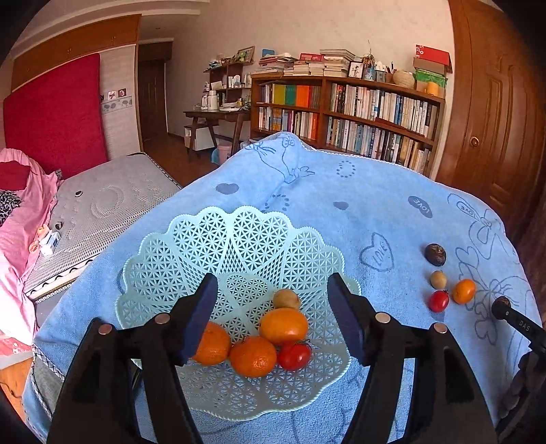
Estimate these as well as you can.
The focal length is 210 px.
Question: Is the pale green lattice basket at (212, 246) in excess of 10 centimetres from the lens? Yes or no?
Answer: yes

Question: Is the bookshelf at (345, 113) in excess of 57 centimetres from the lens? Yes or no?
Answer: yes

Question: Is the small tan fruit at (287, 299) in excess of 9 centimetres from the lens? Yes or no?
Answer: yes

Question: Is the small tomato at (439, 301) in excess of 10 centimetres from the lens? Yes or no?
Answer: yes

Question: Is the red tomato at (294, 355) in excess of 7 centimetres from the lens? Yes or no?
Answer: yes

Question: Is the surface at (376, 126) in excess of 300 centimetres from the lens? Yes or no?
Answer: no

